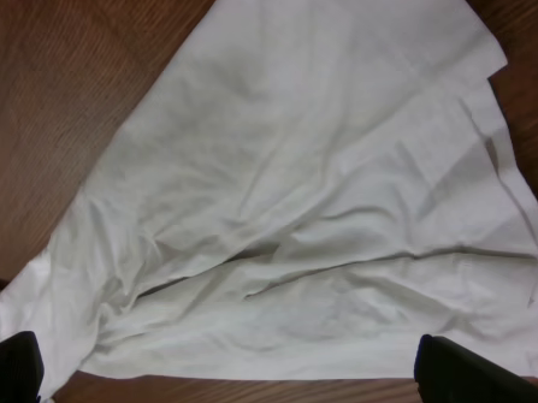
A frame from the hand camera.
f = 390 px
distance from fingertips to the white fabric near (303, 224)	110 mm
